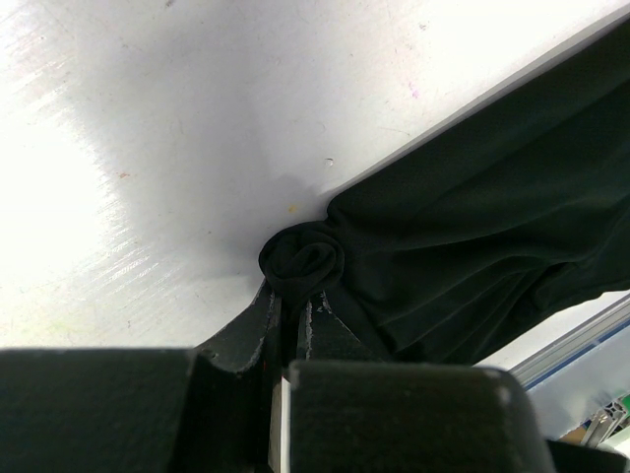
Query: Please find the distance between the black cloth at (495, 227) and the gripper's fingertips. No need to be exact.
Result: Roughly 9 cm.
